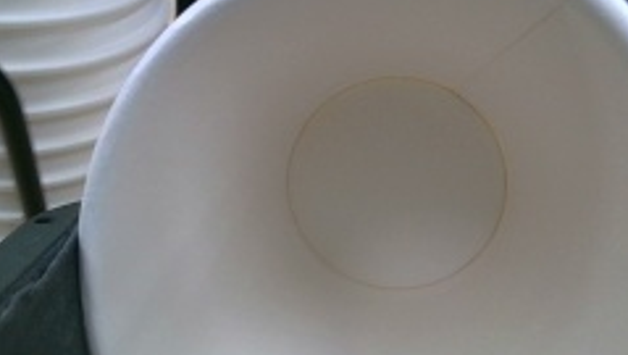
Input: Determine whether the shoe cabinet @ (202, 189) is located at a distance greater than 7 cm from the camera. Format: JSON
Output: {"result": null}
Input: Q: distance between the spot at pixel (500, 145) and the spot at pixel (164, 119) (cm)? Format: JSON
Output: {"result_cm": 5.6}
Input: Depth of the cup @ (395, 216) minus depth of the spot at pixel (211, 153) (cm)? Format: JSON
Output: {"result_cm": 2.1}
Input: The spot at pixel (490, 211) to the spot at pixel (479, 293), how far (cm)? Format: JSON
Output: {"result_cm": 1.5}
